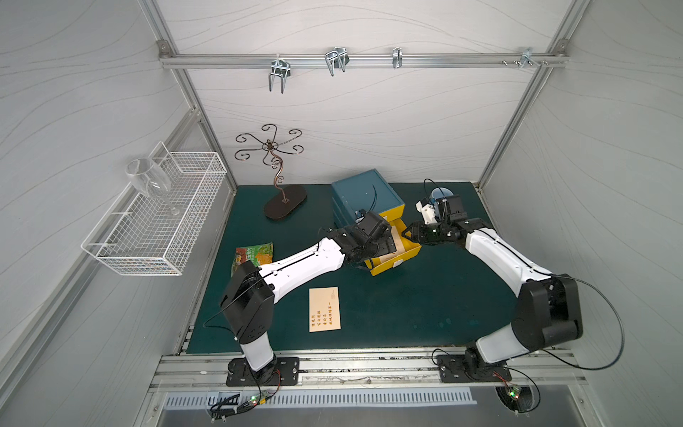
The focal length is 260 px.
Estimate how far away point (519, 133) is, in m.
1.02
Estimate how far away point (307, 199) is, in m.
1.19
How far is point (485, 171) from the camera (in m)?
1.20
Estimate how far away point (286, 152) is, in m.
0.90
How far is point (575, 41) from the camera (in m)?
0.77
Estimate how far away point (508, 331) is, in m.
0.54
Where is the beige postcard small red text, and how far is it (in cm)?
(324, 314), 85.8 cm
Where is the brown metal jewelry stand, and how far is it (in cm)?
(282, 206), 113.0 cm
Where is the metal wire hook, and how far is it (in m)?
(339, 57), 0.769 m
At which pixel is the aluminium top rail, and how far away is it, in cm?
(177, 61), 79.5 cm
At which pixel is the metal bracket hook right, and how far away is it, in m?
(526, 57), 0.783 m
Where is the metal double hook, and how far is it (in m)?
(281, 68), 0.798 m
